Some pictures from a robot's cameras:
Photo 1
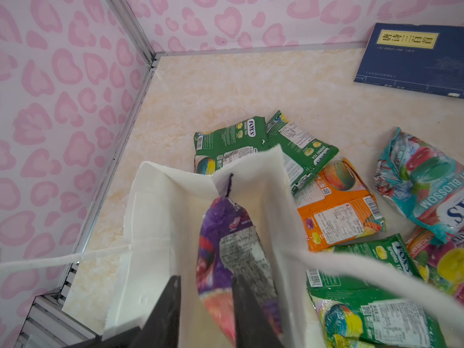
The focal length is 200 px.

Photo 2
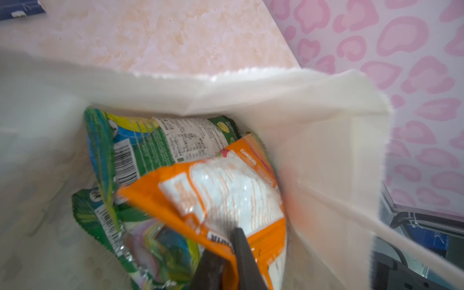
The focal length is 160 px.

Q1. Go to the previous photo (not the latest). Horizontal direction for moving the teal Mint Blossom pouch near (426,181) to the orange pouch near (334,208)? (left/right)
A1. left

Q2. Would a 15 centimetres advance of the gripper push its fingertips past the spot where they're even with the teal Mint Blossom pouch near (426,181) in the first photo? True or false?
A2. false

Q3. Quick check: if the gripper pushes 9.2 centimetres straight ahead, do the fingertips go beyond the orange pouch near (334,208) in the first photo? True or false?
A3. false

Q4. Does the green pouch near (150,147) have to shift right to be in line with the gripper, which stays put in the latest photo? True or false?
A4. true

